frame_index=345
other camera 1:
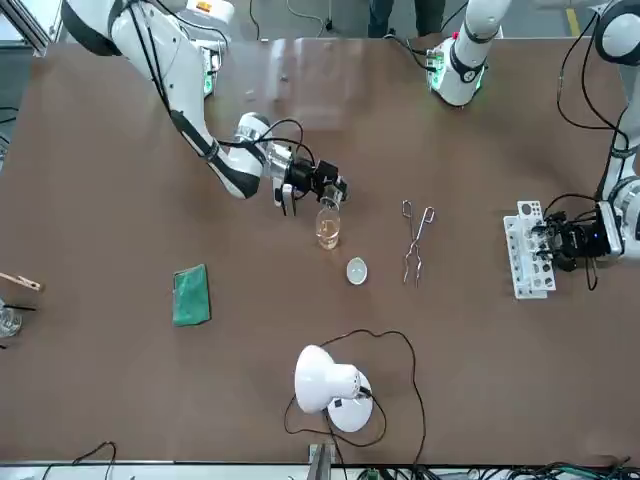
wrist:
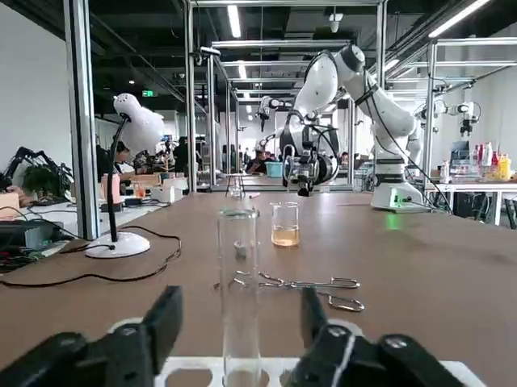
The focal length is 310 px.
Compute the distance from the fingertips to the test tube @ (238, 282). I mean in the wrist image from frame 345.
0.4 in
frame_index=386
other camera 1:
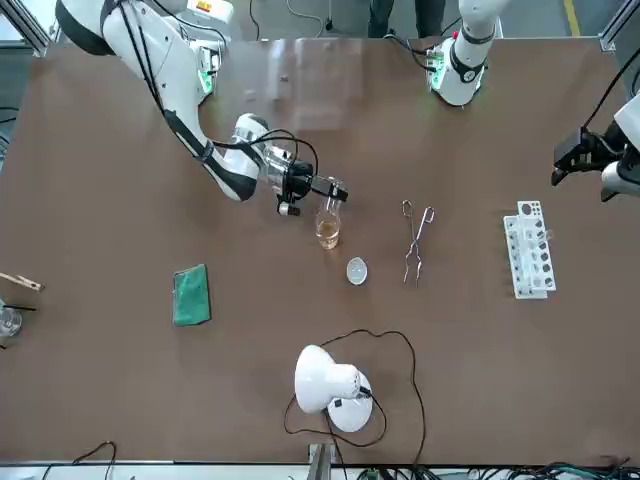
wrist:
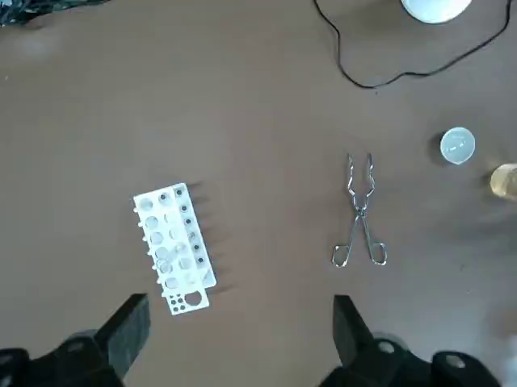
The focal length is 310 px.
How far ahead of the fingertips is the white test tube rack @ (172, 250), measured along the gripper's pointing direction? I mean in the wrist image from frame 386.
14.8 in
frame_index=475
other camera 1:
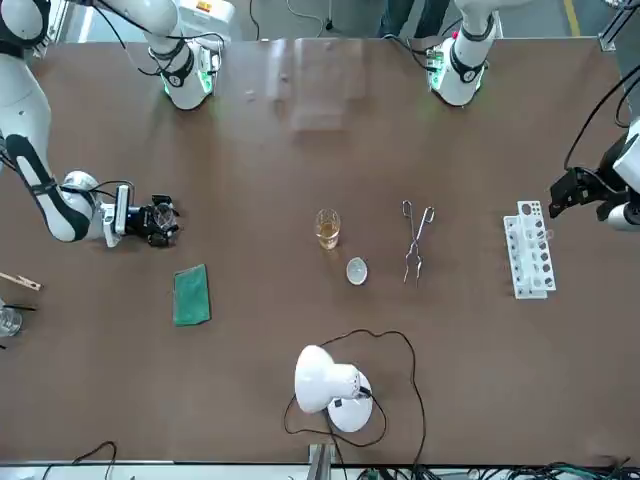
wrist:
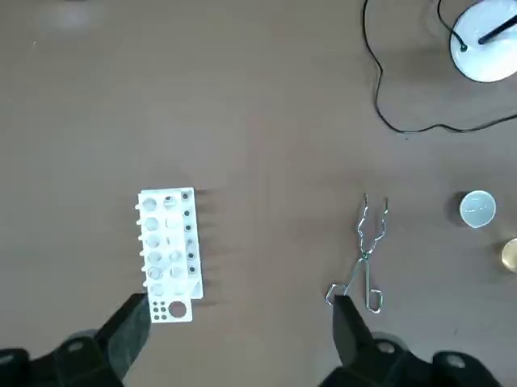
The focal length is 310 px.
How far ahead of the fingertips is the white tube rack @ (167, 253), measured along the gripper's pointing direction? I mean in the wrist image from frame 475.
13.8 in
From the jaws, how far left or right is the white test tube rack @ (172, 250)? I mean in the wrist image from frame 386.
Left: 5.9 in
